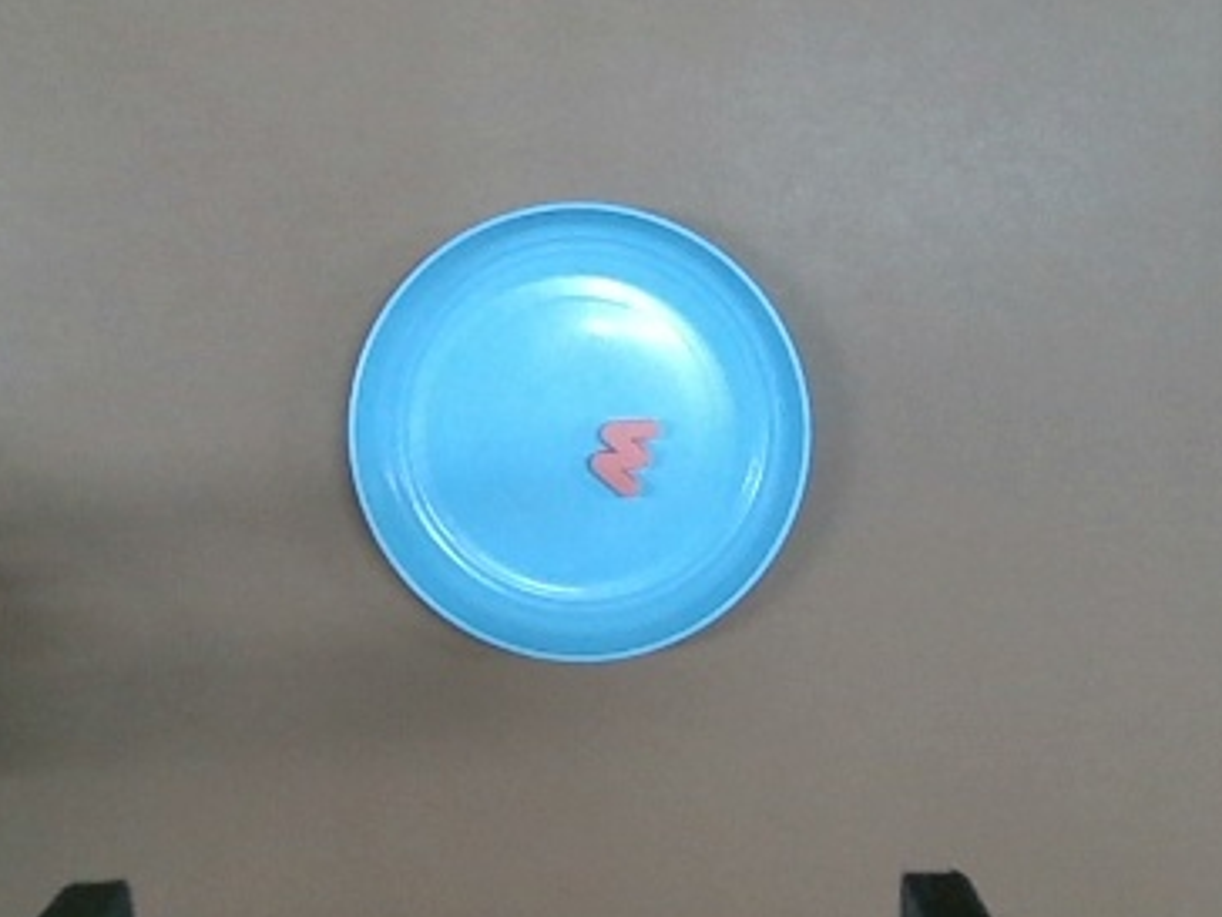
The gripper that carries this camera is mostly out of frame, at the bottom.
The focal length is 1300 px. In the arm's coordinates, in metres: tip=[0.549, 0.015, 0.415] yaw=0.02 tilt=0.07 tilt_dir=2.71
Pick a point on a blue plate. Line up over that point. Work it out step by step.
Blue plate: at (582, 398)
Going straight down, the gripper lands at: (635, 478)
Offset right in the picture ≈ -0.022 m
Offset up in the picture ≈ 0.035 m
Picture right, in the arm's axes = (cos(yaw), sin(yaw)) = (cos(0.02), sin(0.02)) = (1.000, 0.020)
Picture up, in the arm's axes = (-sin(yaw), cos(yaw)) = (-0.020, 1.000)
Move = offset right × picture right + offset up × picture up = -0.022 × (1.000, 0.020) + 0.035 × (-0.020, 1.000) = (-0.023, 0.035) m
Goal = tip + move = (0.549, 0.015) + (-0.023, 0.035) = (0.526, 0.050) m
Length of the move = √((-0.023)² + 0.035²) = 0.042 m
Lined up before the move (within 0.02 m)? 0.042 ≥ 0.02, so no
